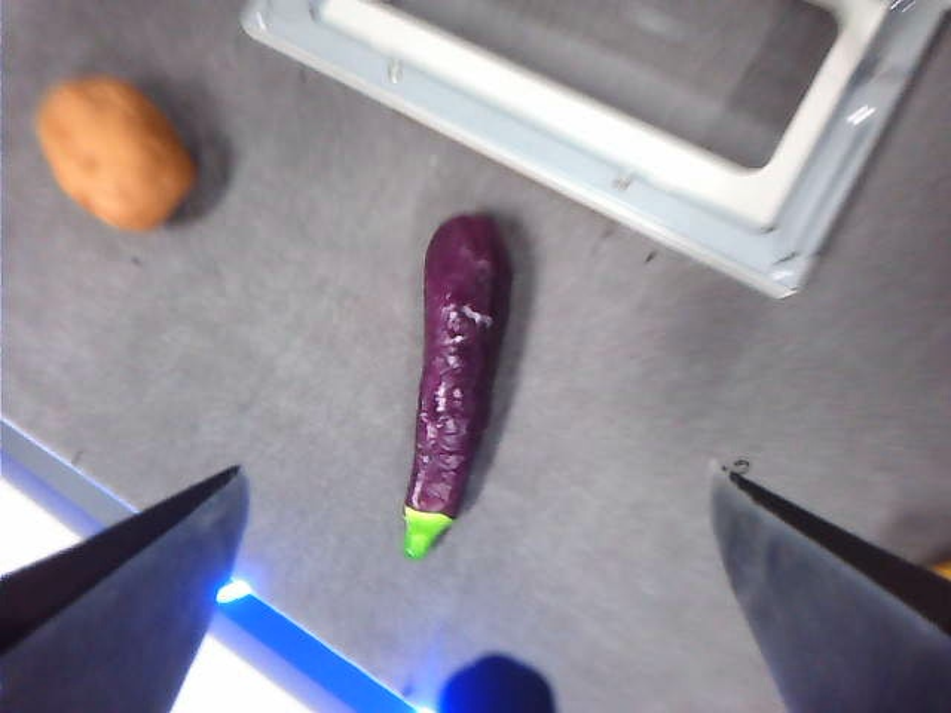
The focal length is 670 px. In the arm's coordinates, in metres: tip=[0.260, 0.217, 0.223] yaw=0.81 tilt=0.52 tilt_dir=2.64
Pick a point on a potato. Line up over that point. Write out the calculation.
Potato: at (116, 156)
Spot straight below the gripper: (547, 467)
Offset right in the image ≈ -0.208 m
Offset up in the image ≈ 0.149 m
Image right, in the arm's axes = (cos(yaw), sin(yaw)) = (cos(0.81), sin(0.81)) = (0.689, 0.724)
Image up, in the arm's axes = (-sin(yaw), cos(yaw)) = (-0.724, 0.689)
Move = offset right · image right + offset up · image up = -0.208 · (0.689, 0.724) + 0.149 · (-0.724, 0.689) = (-0.251, -0.048) m
Goal = tip + move = (0.260, 0.217) + (-0.251, -0.048) = (0.009, 0.169) m
Length of the move = √((-0.251)² + (-0.048)²) = 0.256 m
Lined up before moving (within 0.02 m)? 0.256 ≥ 0.02, so no
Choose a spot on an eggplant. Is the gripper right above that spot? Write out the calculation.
Eggplant: at (467, 274)
Spot straight below the gripper: (547, 467)
Offset right in the image ≈ -0.036 m
Offset up in the image ≈ 0.091 m
Image right, in the arm's axes = (cos(yaw), sin(yaw)) = (cos(0.81), sin(0.81)) = (0.689, 0.724)
Image up, in the arm's axes = (-sin(yaw), cos(yaw)) = (-0.724, 0.689)
Move = offset right · image right + offset up · image up = -0.036 · (0.689, 0.724) + 0.091 · (-0.724, 0.689) = (-0.091, 0.037) m
Goal = tip + move = (0.260, 0.217) + (-0.091, 0.037) = (0.169, 0.254) m
Length of the move = √((-0.091)² + 0.037²) = 0.098 m
Lined up (within 0.02 m)? 0.098 ≥ 0.02, so no
